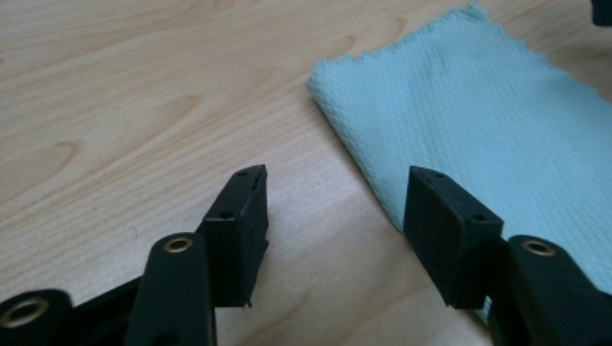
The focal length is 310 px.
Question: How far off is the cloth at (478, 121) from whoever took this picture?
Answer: 136mm.

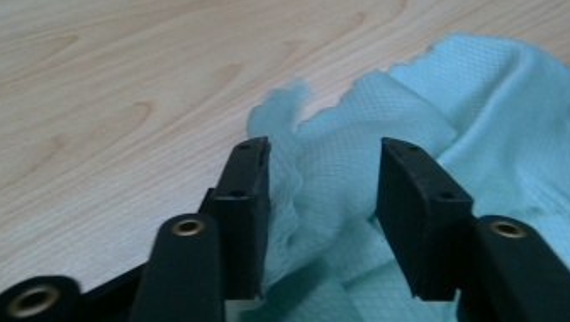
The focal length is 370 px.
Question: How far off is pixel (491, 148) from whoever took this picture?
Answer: 168mm.

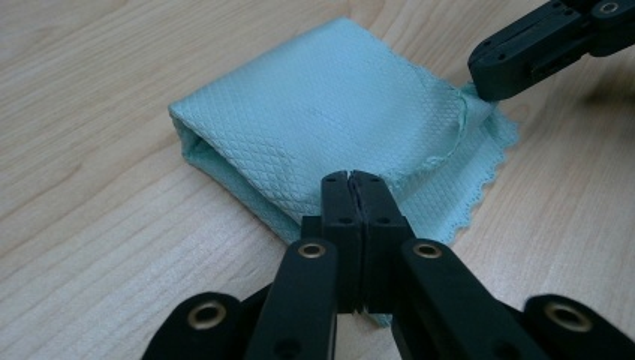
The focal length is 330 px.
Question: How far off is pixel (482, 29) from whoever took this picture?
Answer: 215mm.

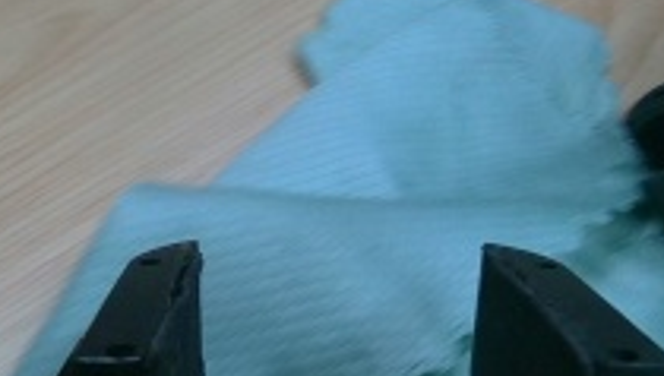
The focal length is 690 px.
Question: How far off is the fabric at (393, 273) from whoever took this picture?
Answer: 130mm.

